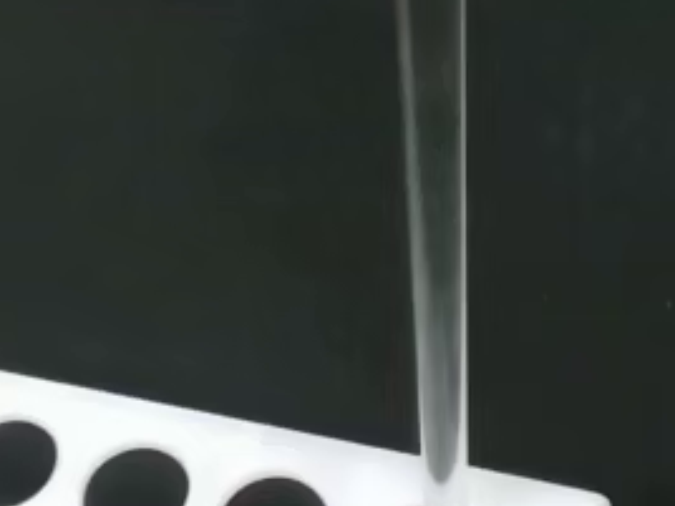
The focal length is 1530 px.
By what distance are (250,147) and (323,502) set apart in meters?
0.197

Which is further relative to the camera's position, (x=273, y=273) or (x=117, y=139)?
(x=117, y=139)

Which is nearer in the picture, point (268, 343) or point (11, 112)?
point (268, 343)

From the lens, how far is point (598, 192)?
454mm

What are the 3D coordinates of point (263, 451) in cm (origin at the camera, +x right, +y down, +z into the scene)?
(-1.5, 4.0, 30.6)

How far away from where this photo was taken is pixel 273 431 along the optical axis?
12.14 inches

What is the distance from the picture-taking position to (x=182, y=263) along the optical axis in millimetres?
452

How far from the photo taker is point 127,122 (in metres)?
0.489

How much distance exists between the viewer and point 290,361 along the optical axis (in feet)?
1.403

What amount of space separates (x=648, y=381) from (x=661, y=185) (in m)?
0.068

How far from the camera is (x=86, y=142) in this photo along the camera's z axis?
48.6 centimetres

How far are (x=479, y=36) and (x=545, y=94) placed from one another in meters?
0.033

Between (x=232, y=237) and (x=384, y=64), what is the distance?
0.266 feet

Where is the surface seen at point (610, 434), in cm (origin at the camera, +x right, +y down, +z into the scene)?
(7.1, 4.7, 40.5)

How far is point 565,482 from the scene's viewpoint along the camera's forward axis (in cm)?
39.7

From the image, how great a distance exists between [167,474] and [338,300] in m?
0.073

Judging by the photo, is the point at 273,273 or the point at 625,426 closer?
the point at 625,426

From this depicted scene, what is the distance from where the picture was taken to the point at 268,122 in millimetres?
484

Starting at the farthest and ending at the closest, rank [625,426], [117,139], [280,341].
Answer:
[117,139] > [280,341] > [625,426]

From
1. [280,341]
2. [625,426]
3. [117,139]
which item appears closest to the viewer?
[625,426]

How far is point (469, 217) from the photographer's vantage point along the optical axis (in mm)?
453

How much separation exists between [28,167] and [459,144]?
0.134 meters

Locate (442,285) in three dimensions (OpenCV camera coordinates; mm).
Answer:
(29, 9, 434)
